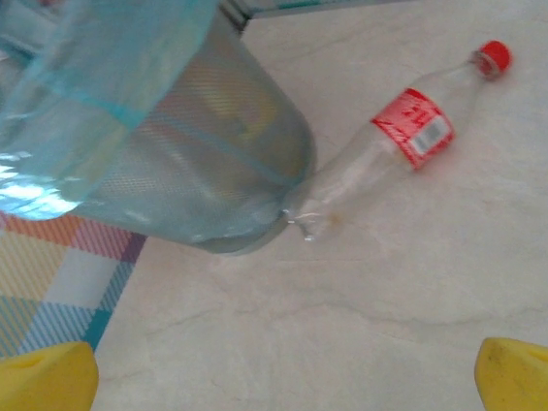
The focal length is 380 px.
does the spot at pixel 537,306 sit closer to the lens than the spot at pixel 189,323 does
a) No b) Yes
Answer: b) Yes
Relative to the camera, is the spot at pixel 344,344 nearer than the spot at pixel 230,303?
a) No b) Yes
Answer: b) Yes
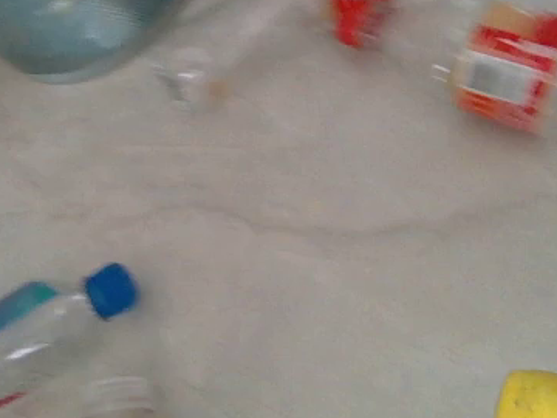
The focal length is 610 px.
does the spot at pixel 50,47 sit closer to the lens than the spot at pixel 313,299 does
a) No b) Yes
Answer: a) No
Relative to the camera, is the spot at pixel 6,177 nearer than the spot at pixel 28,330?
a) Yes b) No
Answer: b) No
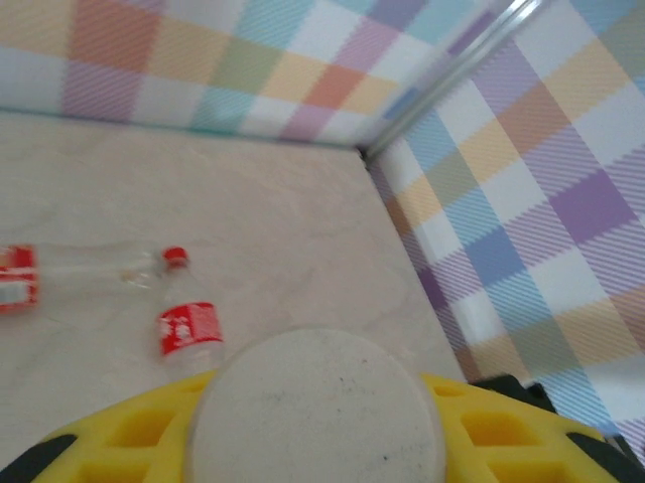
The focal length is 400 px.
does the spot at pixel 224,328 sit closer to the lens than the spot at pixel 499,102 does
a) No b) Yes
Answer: b) Yes
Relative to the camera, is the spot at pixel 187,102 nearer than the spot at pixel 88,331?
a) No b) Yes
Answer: a) No
